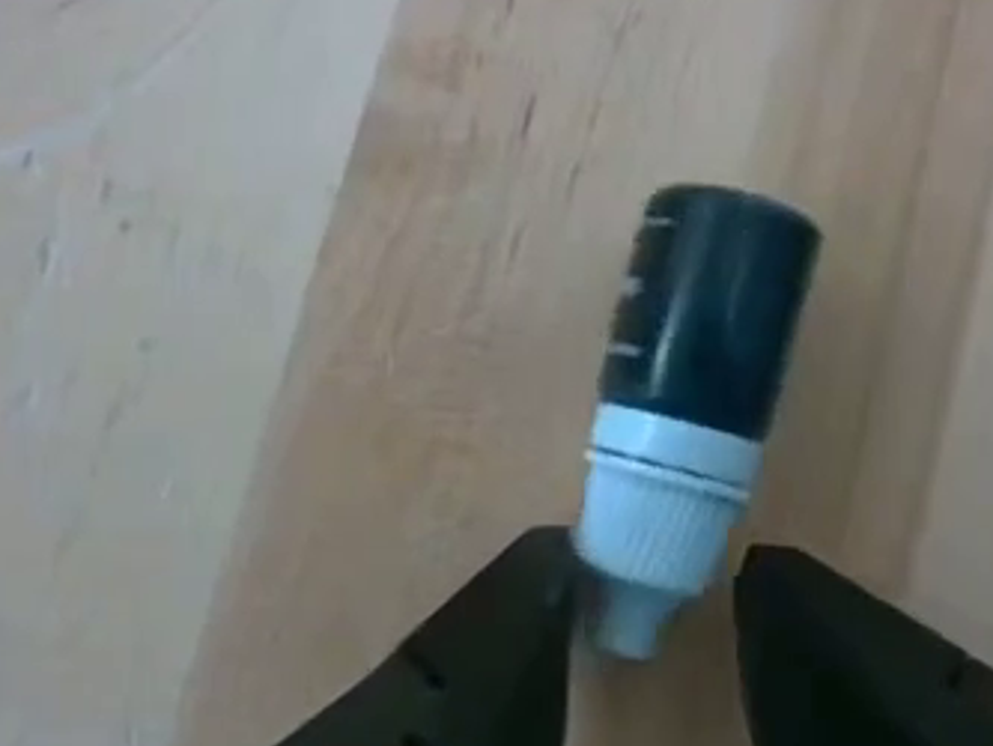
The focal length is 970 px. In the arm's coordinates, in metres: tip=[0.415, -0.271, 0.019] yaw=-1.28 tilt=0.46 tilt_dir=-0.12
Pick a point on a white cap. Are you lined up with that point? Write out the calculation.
White cap: at (663, 502)
Spot straight below the gripper: (657, 575)
Gap right in the image ≈ -0.005 m
Gap up in the image ≈ 0.009 m
Image right, in the arm's axes = (cos(yaw), sin(yaw)) = (cos(-1.28), sin(-1.28)) = (0.287, -0.958)
Image up, in the arm's axes = (-sin(yaw), cos(yaw)) = (0.958, 0.287)
Move = gap right * image right + gap up * image up = -0.005 * (0.287, -0.958) + 0.009 * (0.958, 0.287) = (0.007, 0.007) m
New position = tip + move = (0.415, -0.271) + (0.007, 0.007) = (0.422, -0.264) m
Distance to move = sqrt(0.007^2 + 0.007^2) = 0.010 m
Lined up (within 0.02 m)? 0.010 < 0.02, so yes
